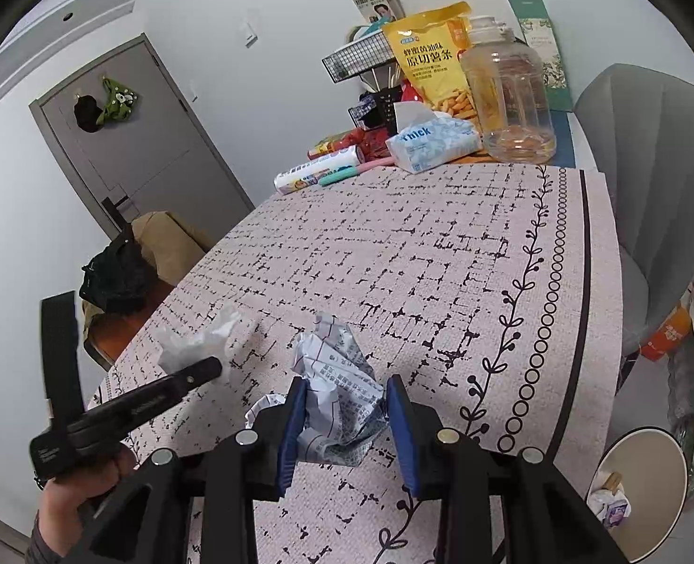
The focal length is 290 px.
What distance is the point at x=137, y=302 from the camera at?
about 0.675 m
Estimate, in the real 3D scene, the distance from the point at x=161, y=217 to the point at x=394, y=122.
about 0.707 m
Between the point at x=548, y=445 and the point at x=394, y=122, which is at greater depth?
the point at x=394, y=122
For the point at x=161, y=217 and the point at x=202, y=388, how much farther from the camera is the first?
about 0.440 m
